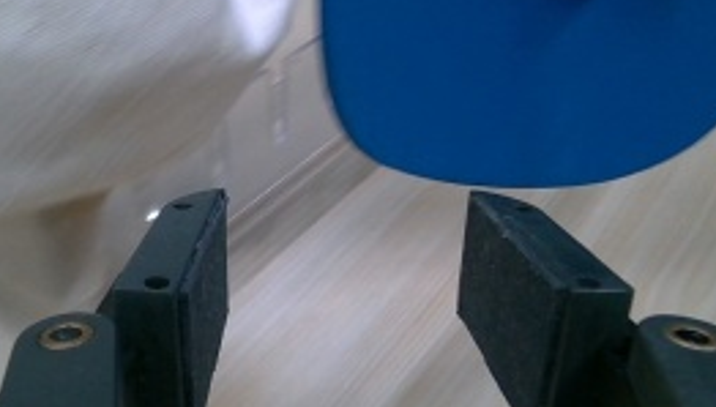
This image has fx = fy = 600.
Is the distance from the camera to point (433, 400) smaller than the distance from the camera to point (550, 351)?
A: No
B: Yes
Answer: A
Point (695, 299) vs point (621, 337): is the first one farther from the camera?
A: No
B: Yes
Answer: B
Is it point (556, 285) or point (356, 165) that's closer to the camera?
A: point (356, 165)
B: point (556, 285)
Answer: B
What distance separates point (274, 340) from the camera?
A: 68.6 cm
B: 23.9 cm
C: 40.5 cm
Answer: B
